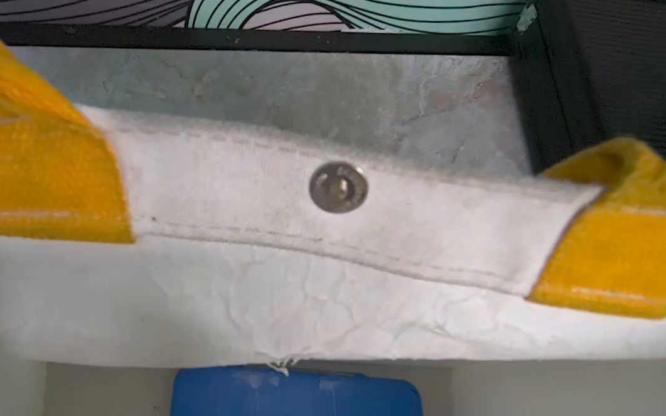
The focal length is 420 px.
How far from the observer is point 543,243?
0.105m

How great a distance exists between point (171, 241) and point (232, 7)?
327 millimetres

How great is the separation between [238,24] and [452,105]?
8.02 inches

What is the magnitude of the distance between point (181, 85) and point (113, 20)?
0.285 ft

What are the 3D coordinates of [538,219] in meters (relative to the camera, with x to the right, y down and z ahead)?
(0.044, 0.003, 0.102)

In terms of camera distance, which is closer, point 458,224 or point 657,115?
point 458,224

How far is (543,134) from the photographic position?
39.5 centimetres

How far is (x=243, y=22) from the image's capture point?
388mm

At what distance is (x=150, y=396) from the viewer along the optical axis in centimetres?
23.1

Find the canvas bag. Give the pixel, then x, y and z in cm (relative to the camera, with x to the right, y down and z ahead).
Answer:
(254, 280), at (-2.1, 1.8, 10.9)

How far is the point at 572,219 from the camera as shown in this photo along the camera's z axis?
10.3 centimetres

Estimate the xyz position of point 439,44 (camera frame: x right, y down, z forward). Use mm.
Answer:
(99, -146, 450)

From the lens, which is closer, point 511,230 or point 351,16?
point 511,230

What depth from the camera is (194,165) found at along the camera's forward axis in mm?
93

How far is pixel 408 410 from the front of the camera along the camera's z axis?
26.8cm

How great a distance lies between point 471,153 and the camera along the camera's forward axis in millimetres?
392

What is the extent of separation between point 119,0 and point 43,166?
0.320 metres

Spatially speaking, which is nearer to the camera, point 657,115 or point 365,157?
point 365,157
